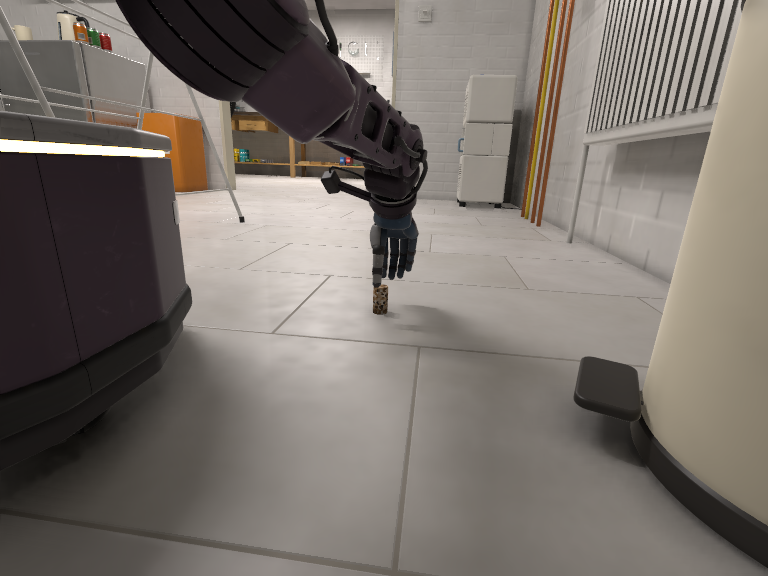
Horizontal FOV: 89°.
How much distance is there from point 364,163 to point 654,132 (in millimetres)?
645

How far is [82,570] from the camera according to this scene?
22.0 centimetres

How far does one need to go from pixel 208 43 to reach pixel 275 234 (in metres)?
1.068

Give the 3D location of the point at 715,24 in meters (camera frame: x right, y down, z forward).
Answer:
(0.512, -0.407, 0.604)

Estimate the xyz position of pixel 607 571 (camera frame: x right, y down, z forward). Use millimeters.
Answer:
(131, 166, 230)

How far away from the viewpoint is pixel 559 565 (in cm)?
23.2

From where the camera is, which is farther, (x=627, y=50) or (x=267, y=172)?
(x=267, y=172)

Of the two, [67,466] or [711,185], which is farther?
[67,466]

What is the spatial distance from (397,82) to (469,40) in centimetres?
51.3

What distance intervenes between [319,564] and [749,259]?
1.022 ft

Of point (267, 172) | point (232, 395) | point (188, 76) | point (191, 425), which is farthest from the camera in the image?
point (267, 172)

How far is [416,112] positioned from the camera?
2658 millimetres

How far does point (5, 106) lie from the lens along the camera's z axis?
2387 millimetres

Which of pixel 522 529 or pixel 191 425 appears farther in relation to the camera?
pixel 191 425

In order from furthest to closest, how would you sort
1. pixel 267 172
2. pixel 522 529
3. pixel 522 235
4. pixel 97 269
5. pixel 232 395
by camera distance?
pixel 267 172 → pixel 522 235 → pixel 232 395 → pixel 97 269 → pixel 522 529

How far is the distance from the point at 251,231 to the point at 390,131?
985 millimetres

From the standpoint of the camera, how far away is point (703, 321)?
264 millimetres

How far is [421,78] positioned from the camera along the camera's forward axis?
2.594 metres

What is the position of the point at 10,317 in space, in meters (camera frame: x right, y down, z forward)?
(-0.216, 0.017, 0.226)

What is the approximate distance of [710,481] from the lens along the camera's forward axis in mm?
259

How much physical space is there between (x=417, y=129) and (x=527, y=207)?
154.8 cm

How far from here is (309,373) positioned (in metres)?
0.434

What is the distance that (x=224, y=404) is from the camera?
37.4cm
